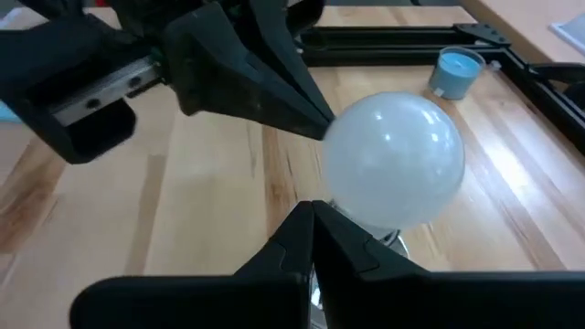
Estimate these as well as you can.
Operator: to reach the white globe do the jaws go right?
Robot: yes
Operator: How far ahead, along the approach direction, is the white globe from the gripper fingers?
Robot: 0.7 cm
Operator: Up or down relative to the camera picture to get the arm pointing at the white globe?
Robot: up
